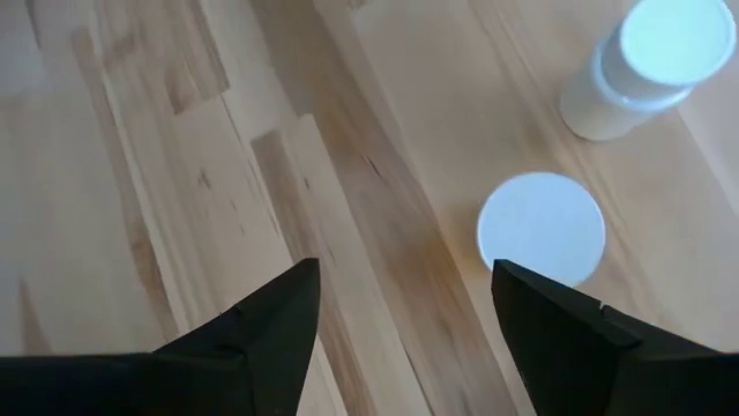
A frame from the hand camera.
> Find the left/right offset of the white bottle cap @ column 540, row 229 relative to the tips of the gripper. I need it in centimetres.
right by 5 cm
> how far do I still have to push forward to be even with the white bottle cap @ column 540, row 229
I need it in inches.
1 in
